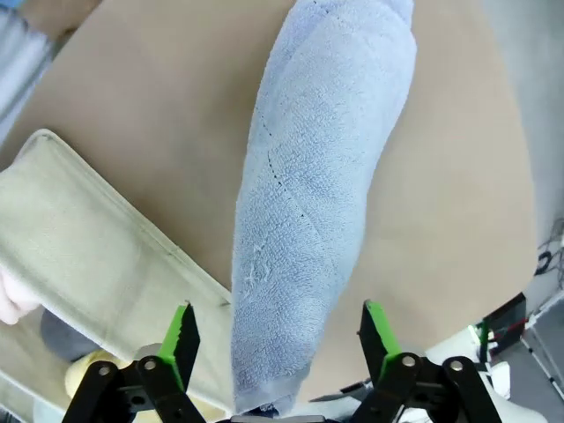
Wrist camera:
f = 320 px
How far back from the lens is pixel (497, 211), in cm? Approximately 30.9 centimetres
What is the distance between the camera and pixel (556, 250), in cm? Approximately 175.4 centimetres
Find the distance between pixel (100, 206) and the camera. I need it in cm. Approximately 22.6 centimetres
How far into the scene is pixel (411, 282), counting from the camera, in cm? Approximately 35.7 centimetres
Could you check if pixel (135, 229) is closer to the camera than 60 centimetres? Yes
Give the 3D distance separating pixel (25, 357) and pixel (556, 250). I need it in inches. Approximately 110.2 inches
